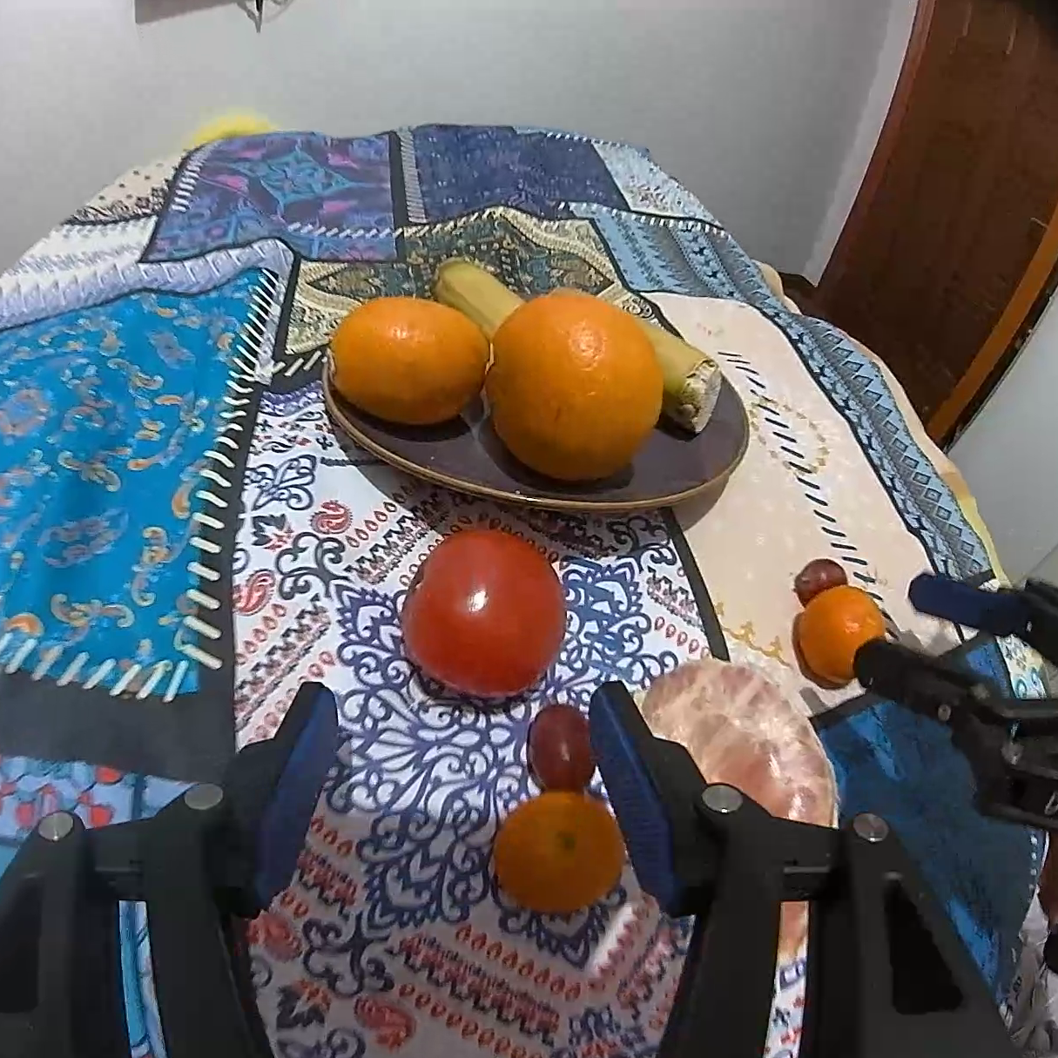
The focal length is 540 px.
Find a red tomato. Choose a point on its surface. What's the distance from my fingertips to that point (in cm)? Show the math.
Where the fingertips would meet: pixel (465, 696), depth: about 13.1 cm
Red tomato: pixel (486, 602), depth: about 13.7 cm
Ahead = object depth - fingertip depth = 13.7 - 13.1 = 0.6 cm
Right of the fingertips: about 0.5 cm
Down from the fingertips: about -2.3 cm
Distance = sqrt(ahead^2 + right^2 + down^2) = sqrt(0.6^2 + 0.5^2 + (-2.3)^2) = 2.4 cm
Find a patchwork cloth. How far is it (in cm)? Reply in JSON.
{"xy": [94, 547], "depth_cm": 17.0}
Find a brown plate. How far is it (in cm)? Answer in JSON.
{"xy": [461, 452], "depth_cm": 20.7}
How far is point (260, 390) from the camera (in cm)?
22.6
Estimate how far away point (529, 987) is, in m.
0.108
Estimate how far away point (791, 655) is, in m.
0.176
